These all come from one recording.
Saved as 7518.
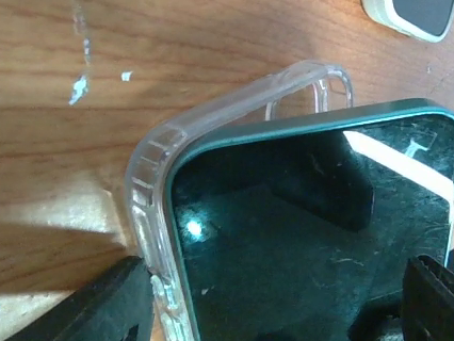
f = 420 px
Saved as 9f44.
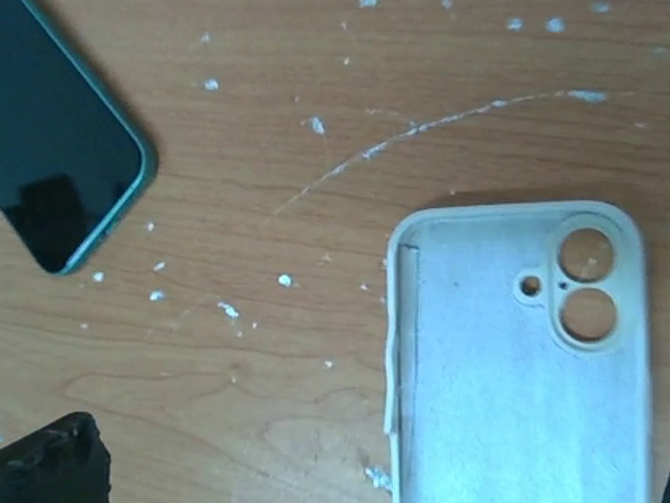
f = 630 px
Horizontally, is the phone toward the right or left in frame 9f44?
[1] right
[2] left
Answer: 2
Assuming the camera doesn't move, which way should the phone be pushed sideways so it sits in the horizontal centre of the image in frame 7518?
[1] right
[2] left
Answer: 2
